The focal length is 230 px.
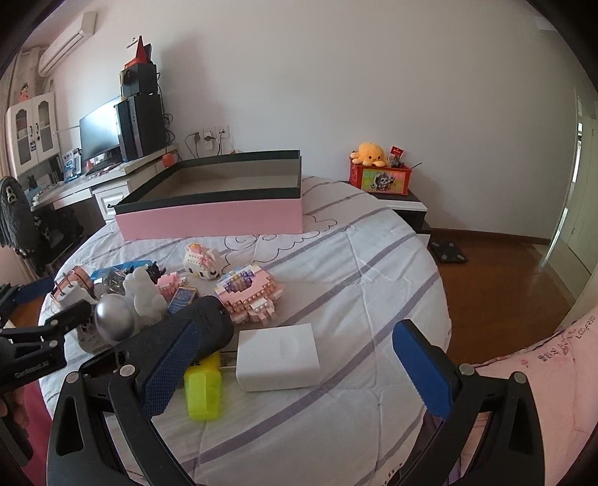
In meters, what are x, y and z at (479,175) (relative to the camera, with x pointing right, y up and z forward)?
(1.386, 0.603, 1.233)

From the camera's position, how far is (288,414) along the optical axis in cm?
11.3

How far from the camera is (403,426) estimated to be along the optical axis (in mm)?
101

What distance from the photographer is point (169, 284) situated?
0.624 ft

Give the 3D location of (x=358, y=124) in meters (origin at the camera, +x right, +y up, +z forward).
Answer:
(0.378, 0.769, 1.157)

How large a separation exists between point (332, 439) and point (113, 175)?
4.117ft

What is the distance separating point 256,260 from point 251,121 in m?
1.244

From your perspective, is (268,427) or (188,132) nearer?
(268,427)

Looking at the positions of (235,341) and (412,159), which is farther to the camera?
(412,159)

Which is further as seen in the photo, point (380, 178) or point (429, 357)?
point (380, 178)

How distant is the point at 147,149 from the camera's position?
0.990 meters

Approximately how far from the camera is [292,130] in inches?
47.35

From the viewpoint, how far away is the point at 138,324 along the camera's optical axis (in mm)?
149

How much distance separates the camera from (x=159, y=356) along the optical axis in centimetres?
7.3

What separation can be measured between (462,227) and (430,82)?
3.772 ft

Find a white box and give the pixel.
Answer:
(279,357)

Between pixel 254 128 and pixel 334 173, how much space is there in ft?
1.852

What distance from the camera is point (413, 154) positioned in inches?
48.32
